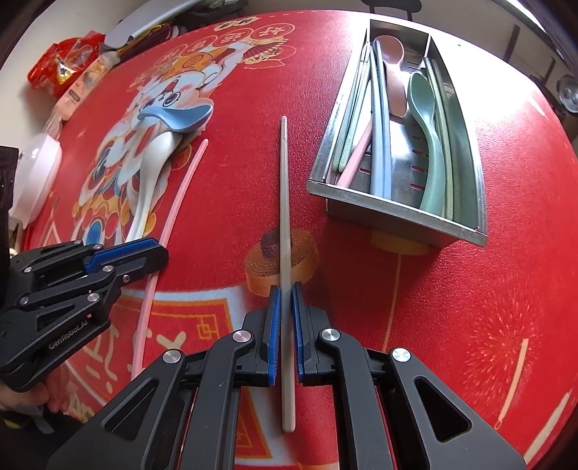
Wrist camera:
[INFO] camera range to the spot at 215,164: 16.7 cm
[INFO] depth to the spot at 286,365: 11.6 cm
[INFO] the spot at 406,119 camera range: 14.9 cm
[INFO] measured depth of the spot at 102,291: 8.7 cm
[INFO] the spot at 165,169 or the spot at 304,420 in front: The spot at 304,420
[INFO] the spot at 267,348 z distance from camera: 7.4 cm
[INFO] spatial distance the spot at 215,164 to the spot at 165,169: 5.6 cm
